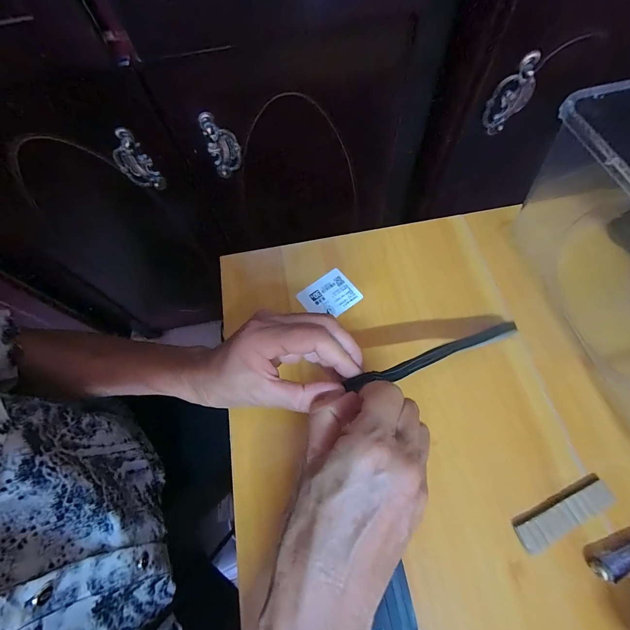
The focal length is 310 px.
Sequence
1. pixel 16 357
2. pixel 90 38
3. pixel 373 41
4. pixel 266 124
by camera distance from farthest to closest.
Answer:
pixel 266 124, pixel 373 41, pixel 90 38, pixel 16 357

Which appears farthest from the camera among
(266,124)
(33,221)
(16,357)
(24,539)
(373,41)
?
(33,221)

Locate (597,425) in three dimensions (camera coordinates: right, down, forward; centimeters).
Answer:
(26.8, 10.5, 29.8)

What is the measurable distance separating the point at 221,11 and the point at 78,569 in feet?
1.527

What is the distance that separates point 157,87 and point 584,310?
1.704 feet

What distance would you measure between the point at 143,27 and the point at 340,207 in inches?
13.80

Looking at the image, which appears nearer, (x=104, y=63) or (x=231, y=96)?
(x=104, y=63)

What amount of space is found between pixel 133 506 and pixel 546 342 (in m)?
0.427

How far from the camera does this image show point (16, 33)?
0.907 feet

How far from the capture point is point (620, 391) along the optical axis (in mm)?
298

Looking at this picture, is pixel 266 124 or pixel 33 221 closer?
pixel 266 124

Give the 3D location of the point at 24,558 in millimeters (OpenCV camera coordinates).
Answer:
(-174, 146, 188)

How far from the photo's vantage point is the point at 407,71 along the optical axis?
15.59 inches

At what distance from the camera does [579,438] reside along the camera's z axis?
0.988 ft

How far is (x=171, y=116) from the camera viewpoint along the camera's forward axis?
0.382 meters

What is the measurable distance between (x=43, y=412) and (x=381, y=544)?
0.250 m

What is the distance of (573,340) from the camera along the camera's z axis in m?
0.322

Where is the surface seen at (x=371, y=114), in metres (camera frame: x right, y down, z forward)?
(0.081, -0.288, 0.451)

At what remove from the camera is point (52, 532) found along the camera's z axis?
209 millimetres

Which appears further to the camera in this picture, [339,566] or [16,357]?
[16,357]

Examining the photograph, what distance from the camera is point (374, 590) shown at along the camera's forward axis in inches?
5.86

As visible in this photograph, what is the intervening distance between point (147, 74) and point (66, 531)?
0.424 m

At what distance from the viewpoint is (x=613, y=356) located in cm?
30.7
